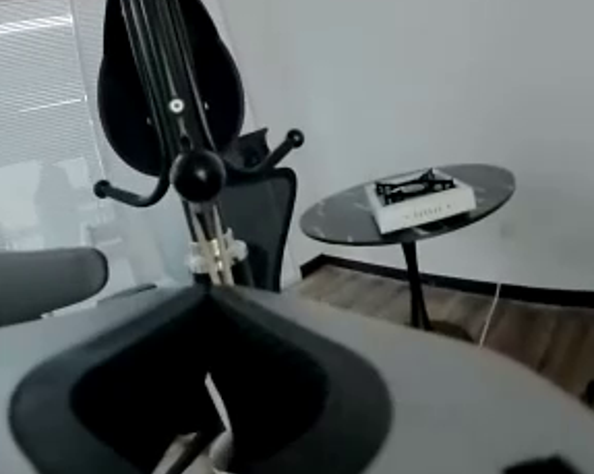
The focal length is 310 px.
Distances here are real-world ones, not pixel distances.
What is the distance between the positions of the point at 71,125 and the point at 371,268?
2.131 metres

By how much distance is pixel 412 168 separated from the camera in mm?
1687

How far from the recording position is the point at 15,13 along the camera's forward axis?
985 millimetres

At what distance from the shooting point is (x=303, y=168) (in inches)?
91.98

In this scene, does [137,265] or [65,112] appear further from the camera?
[137,265]

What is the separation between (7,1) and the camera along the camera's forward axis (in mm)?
925

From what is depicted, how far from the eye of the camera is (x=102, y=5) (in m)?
1.289

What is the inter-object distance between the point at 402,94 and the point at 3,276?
5.725 ft

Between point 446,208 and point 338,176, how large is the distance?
1.332 metres

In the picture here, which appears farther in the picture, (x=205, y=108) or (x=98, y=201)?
(x=98, y=201)

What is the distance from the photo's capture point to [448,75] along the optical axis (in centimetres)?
131.0

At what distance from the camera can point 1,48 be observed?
3.283 ft

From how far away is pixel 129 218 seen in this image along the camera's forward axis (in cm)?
170.7

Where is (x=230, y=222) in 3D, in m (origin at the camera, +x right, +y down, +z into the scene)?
(-0.256, -0.051, 1.235)

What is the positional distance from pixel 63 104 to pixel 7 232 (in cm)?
81.6

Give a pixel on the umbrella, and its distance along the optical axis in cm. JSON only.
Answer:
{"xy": [172, 71], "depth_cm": 19.4}

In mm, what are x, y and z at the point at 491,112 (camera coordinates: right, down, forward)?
(867, -464, 1254)

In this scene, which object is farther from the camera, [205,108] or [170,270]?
[170,270]
